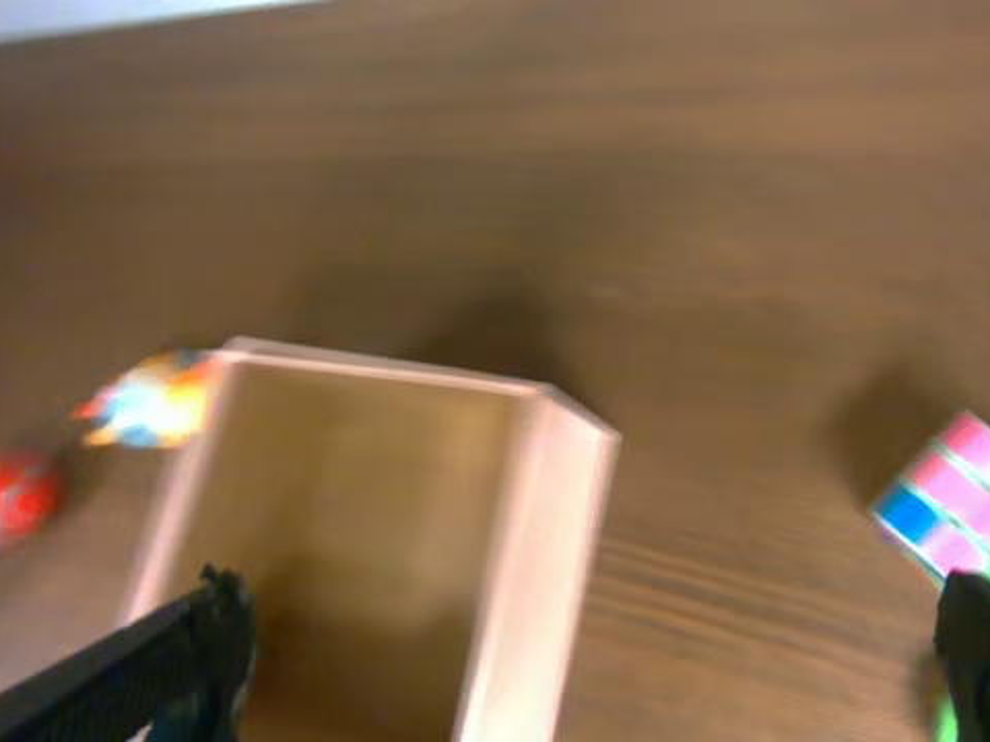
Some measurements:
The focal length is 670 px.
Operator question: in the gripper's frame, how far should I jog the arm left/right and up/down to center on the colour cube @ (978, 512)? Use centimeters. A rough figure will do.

right by 15 centimeters and down by 8 centimeters

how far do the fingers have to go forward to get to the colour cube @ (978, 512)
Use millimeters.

roughly 134 millimeters

